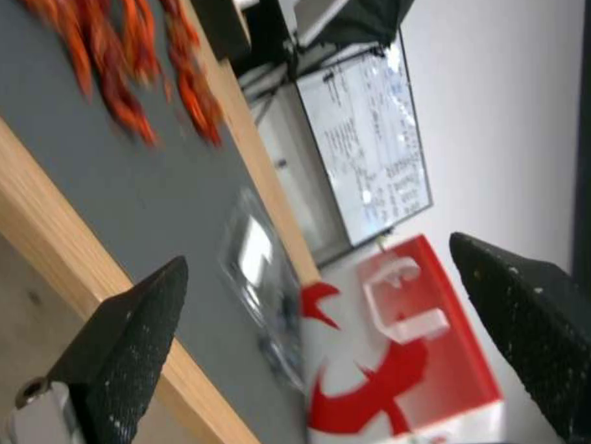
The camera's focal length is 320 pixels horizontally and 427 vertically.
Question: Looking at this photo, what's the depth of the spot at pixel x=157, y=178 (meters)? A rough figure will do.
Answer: The camera sees the spot at pixel x=157, y=178 at a depth of 0.3 m.

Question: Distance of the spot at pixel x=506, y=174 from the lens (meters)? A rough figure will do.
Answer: Seen from the camera, the spot at pixel x=506, y=174 lies at a depth of 3.1 m.

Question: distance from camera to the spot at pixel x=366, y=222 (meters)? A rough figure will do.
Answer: The distance between the camera and the spot at pixel x=366, y=222 comes out to 3.3 m.

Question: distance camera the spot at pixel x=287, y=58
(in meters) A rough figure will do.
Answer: The spot at pixel x=287, y=58 appears at a camera distance of 2.1 m.

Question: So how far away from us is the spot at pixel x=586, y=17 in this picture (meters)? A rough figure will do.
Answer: The distance between the camera and the spot at pixel x=586, y=17 comes out to 2.6 m.

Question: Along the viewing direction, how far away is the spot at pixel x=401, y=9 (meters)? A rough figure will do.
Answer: The distance from the camera to the spot at pixel x=401, y=9 is 1.4 m.

